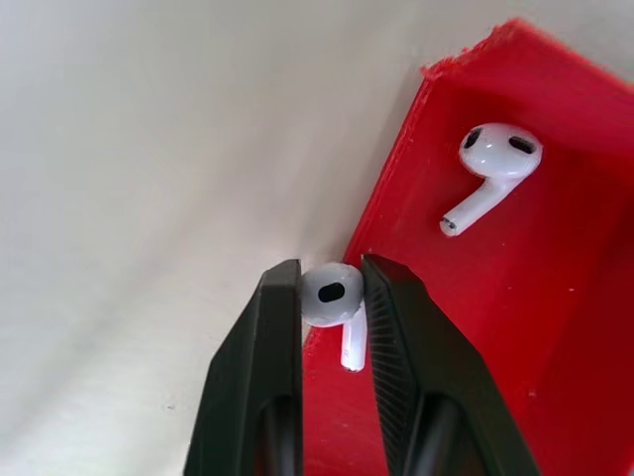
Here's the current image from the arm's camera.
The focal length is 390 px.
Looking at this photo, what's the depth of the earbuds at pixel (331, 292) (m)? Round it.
The earbuds at pixel (331, 292) sits 0.09 meters from the camera.
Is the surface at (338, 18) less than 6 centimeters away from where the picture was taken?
nope
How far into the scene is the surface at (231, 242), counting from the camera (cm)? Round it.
Seen from the camera, the surface at (231, 242) lies at a depth of 11 centimeters.
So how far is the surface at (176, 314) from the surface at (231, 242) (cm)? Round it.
A string stretched from the surface at (176, 314) to the surface at (231, 242) would measure 3 centimeters.
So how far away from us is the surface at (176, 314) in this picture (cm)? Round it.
From the lens, the surface at (176, 314) is about 12 centimeters away.
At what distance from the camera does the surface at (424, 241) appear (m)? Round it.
In this image, the depth of the surface at (424, 241) is roughly 0.11 meters.
